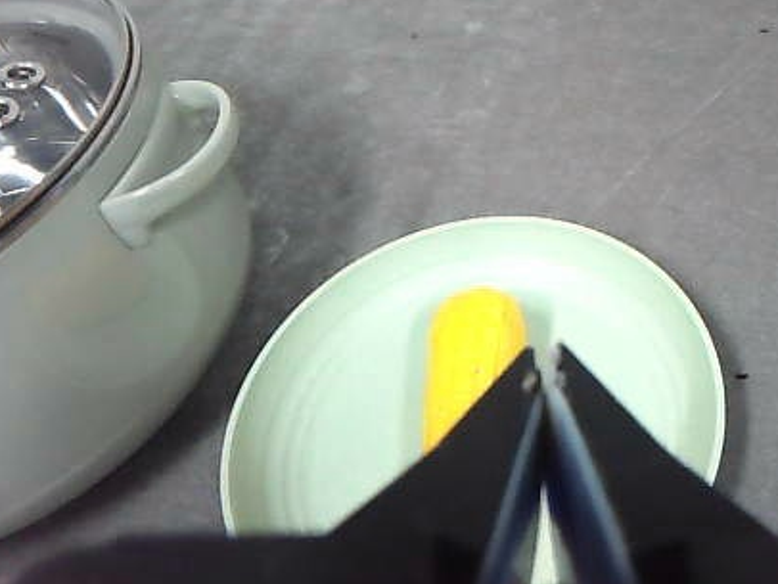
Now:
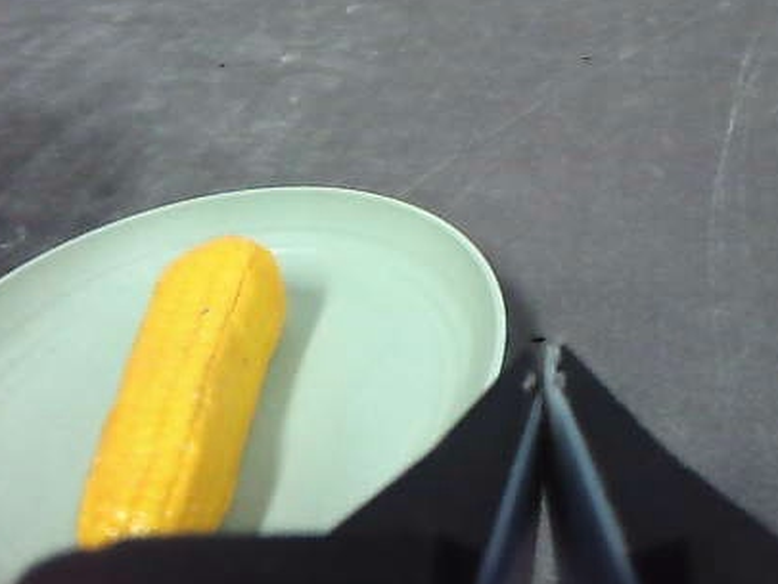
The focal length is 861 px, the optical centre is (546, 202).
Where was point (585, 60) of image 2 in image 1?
[763, 33]
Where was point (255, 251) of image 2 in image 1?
[503, 304]
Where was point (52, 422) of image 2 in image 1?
[357, 437]
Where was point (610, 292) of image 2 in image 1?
out of view
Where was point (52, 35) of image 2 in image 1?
out of view
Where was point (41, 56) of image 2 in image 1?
[248, 21]
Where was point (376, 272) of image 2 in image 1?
[595, 301]
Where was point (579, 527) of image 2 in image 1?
on the gripper
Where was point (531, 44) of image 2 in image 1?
[707, 11]
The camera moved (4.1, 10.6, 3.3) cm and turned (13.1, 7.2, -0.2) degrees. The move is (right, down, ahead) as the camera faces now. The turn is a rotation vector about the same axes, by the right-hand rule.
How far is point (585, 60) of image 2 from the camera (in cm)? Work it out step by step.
Same point in image 1: (763, 33)
Lens distortion: small
With the camera's turn undone = (763, 33) rotated by (-13.1, -7.2, 0.2) degrees = (648, 234)
Shift in y = 234 - 60 = 174 px
Pixels from centre = 234 - 202 = 32 px
Depth = (focal length * move down - pixels from centre * move ahead) / shift = (861 * 10.6 - 32 * 3.3) / 174 = (9126.6 - 105.6) / 174 = 9021 / 174 = 51.8 cm
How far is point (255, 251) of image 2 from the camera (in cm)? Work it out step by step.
Same point in image 1: (503, 304)
Lens distortion: small
With the camera's turn undone = (503, 304) rotated by (-13.1, -7.2, 0.2) degrees = (386, 516)
Shift in y = 516 - 251 = 265 px
Pixels from centre = 516 - 202 = 314 px
Depth = (focal length * move down - pixels from centre * move ahead) / shift = (861 * 10.6 - 314 * 3.3) / 265 = (9126.6 - 1036.2) / 265 = 8090.4 / 265 = 30.5 cm
